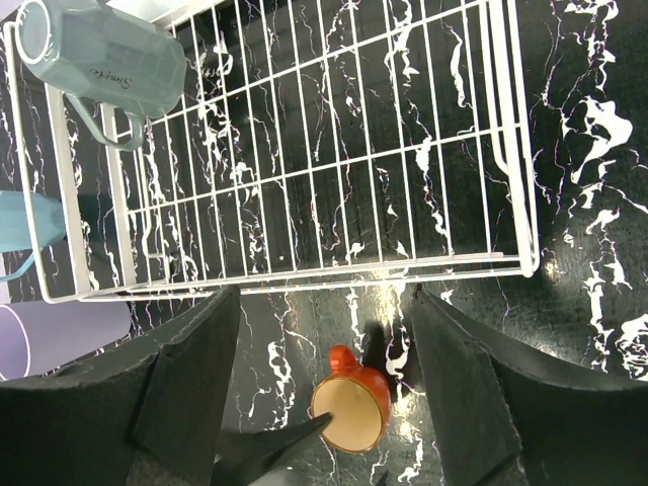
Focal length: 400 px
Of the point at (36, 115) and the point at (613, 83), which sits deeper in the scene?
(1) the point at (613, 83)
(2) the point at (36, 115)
(2)
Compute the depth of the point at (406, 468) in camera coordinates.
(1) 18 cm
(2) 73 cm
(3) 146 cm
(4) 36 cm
(4)
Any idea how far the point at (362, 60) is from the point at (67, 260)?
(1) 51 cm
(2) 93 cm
(1)
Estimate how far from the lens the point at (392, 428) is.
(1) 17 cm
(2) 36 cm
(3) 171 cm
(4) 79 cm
(2)
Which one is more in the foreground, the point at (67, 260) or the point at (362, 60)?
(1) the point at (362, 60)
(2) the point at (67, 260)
(1)
